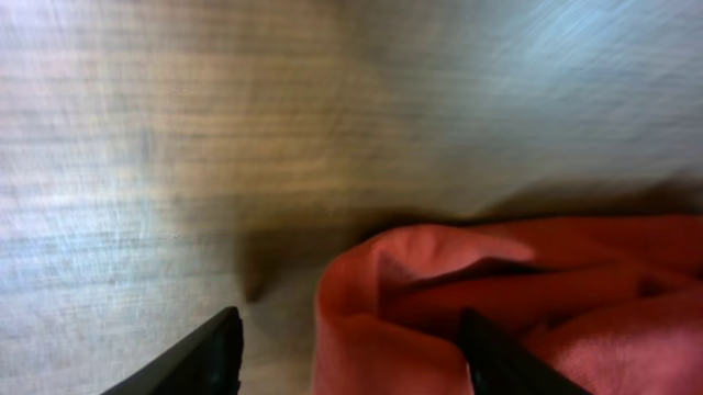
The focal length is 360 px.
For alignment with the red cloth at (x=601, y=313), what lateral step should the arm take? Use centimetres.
Right: 7.0 centimetres
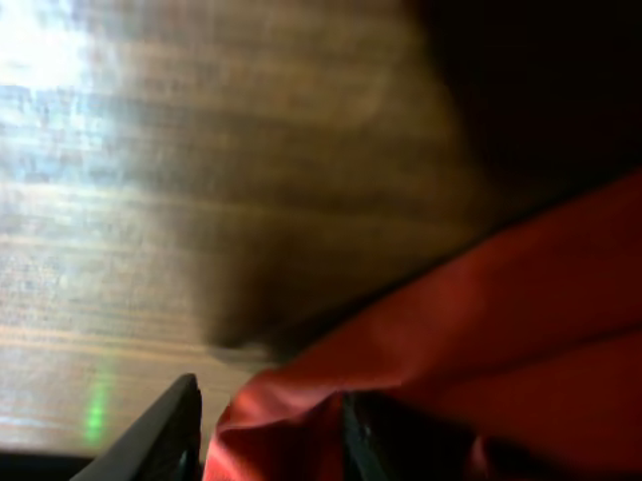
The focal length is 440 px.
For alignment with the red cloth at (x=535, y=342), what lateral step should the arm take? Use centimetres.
Right: 4.1 centimetres
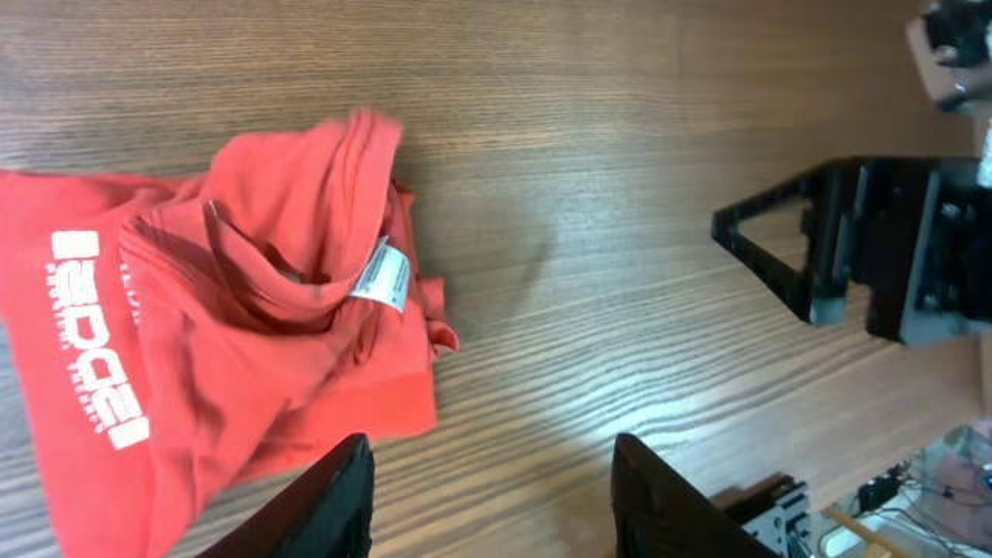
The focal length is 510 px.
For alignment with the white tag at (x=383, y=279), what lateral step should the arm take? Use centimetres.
Left: 5.7 centimetres
